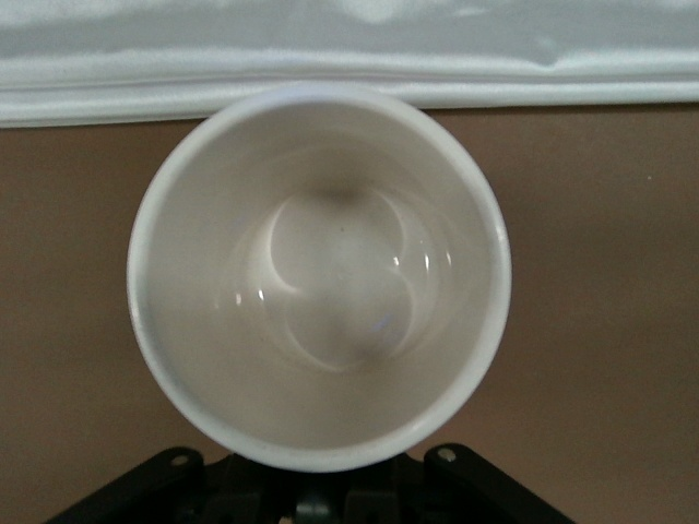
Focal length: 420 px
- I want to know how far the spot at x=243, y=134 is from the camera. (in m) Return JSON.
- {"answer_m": 0.115}
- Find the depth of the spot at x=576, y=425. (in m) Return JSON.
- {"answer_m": 0.250}
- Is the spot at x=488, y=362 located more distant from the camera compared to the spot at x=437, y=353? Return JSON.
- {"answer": false}
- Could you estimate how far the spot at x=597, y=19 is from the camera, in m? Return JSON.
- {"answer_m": 0.218}
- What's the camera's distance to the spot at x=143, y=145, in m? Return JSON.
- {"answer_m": 0.247}
